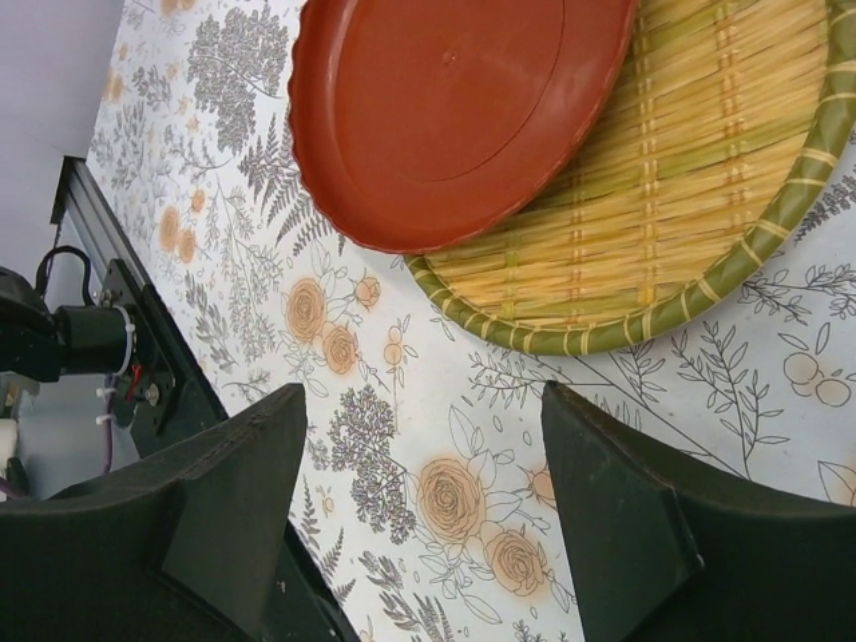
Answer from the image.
<question>My fingers vs the red round plate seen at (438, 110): how far apart, left to right, in mm? Digits only. Count right as positive.</question>
<answer>5</answer>
